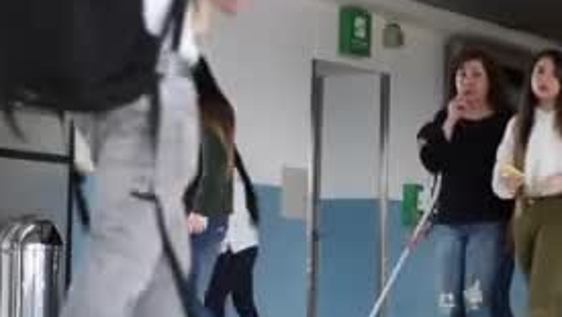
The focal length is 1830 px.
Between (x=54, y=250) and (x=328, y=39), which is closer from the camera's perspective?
(x=54, y=250)

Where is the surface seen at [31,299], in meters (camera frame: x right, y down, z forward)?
(-1.64, 0.93, 12.22)

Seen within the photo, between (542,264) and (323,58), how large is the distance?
26.6 ft

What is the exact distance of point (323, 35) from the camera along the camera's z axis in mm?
15901

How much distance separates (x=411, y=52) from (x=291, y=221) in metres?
2.59

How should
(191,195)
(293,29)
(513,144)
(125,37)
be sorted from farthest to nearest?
(293,29) > (513,144) > (191,195) > (125,37)

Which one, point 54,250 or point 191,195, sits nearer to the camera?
point 191,195

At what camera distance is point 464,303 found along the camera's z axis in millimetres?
8542

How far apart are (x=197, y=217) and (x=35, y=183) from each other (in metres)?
4.00

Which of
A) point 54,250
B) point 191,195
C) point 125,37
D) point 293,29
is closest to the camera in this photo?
point 125,37

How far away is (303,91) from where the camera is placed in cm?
1563

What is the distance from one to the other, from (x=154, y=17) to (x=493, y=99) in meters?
5.31

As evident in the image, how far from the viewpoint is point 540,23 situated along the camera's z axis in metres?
17.8

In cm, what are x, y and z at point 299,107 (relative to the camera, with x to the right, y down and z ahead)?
(16, -43, 1561)

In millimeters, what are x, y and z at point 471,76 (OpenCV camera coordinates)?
(883, -380, 8487)

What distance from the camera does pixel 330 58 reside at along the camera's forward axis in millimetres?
16003

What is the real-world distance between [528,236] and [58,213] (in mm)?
5661

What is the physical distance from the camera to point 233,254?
39.1ft

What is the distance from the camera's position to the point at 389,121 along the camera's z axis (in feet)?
55.9

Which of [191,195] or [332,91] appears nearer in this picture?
[191,195]

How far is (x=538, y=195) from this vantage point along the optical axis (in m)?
8.00

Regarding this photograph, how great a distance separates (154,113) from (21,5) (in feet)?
1.15

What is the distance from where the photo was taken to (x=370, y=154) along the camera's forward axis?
1693cm
